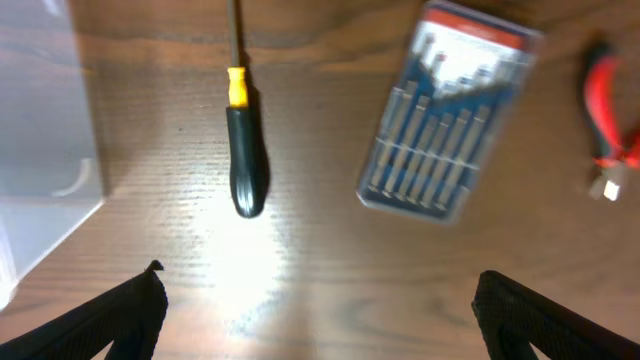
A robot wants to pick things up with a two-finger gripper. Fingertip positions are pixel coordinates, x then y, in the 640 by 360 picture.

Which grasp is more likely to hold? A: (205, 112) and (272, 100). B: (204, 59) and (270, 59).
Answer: A

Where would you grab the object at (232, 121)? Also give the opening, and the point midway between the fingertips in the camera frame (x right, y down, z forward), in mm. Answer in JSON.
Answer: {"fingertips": [[214, 145], [275, 143]], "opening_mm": 41, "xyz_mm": [-48, -23, 217]}

